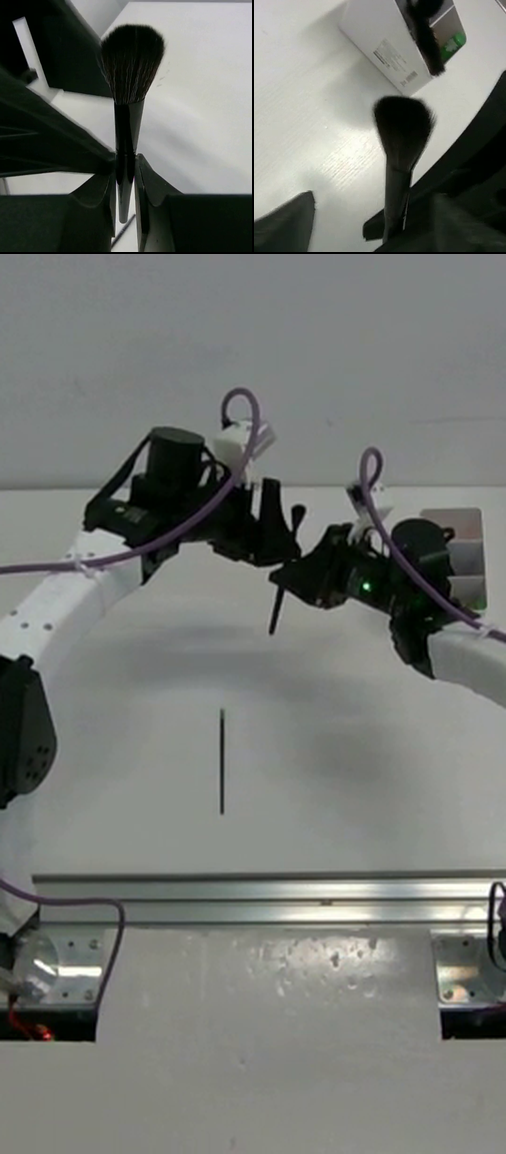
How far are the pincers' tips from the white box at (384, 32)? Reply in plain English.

From the end effector fingertips to the white box at (384, 32) it is 28.2 cm.

